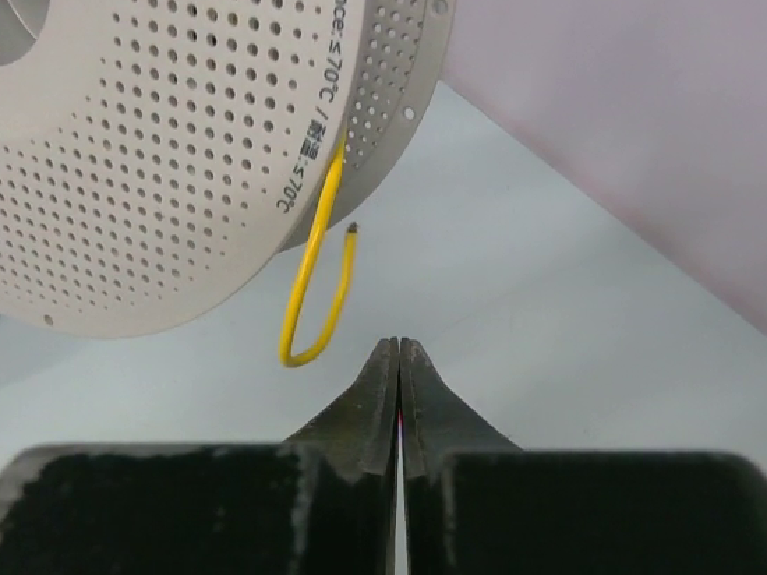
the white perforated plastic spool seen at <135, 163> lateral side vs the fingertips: left
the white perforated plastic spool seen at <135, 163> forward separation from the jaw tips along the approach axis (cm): 2
